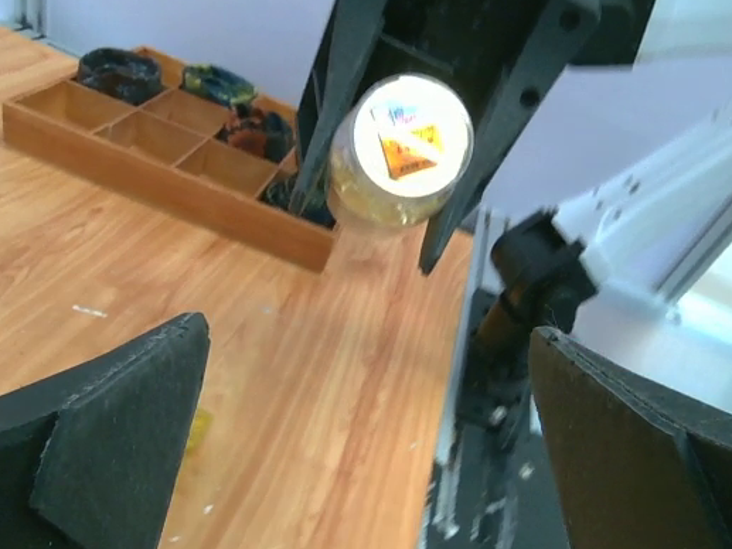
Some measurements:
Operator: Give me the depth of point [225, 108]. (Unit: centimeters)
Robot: ~66.5 centimeters.
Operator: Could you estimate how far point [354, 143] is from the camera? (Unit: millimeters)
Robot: ~172 millimeters.
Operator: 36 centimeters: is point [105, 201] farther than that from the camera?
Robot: Yes.
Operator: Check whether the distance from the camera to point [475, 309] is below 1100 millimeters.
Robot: Yes.
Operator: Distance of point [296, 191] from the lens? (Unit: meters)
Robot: ~0.212 meters.
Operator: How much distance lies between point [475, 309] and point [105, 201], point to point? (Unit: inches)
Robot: ~15.6 inches.
